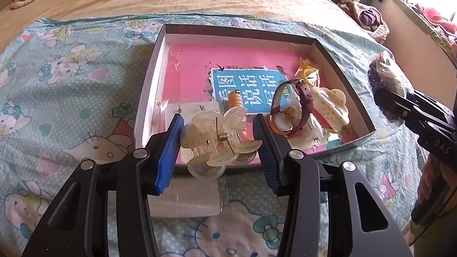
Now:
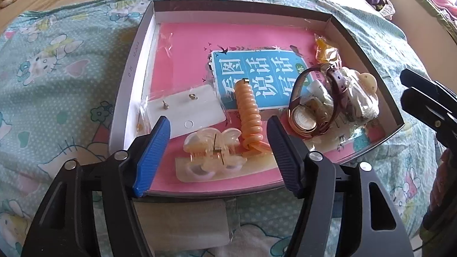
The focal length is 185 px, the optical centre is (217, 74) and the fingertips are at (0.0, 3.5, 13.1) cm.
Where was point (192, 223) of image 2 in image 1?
[189, 194]
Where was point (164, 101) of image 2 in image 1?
[179, 107]
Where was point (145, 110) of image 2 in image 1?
[162, 112]
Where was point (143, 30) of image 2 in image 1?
[157, 49]
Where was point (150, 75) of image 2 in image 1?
[162, 84]
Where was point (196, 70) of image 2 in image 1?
[198, 83]
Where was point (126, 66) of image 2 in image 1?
[145, 77]
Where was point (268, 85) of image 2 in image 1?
[254, 97]
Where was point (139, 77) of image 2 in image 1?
[153, 85]
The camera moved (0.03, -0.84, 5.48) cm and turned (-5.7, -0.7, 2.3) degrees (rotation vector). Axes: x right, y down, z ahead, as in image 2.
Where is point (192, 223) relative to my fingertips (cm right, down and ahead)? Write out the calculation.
In image 1: (189, 194)
Lens distortion: too large to triangulate
Estimated depth: about 9.4 cm
Right of the camera: about -1.7 cm
Down from the camera: about 10.0 cm
From the fingertips = (right, down, depth) - fingertips = (-1.7, 10.0, 9.4) - (0.0, 3.5, 13.1) = (-1.7, 6.5, -3.7) cm
Between the fingers? no
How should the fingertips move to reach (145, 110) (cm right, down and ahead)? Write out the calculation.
In image 1: (162, 112)
Lens distortion: too large to triangulate
Estimated depth: about 15.5 cm
Right of the camera: about -6.4 cm
Down from the camera: about 3.2 cm
From the fingertips = (right, down, depth) - fingertips = (-6.4, 3.2, 15.5) - (0.0, 3.5, 13.1) = (-6.4, -0.3, 2.4) cm
Between the fingers? no
